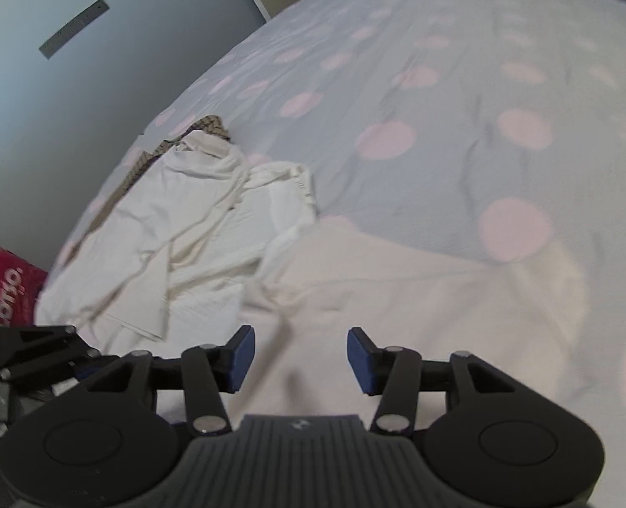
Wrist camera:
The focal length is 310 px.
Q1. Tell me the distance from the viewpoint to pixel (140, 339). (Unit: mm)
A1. Around 298 mm.

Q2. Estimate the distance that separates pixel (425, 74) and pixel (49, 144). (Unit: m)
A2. Estimated: 1.583 m.

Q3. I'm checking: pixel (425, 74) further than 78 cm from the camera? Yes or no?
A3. No.

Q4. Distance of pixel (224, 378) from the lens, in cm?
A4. Looks like 9.1 cm.

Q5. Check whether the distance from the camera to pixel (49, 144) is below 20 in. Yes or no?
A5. No.

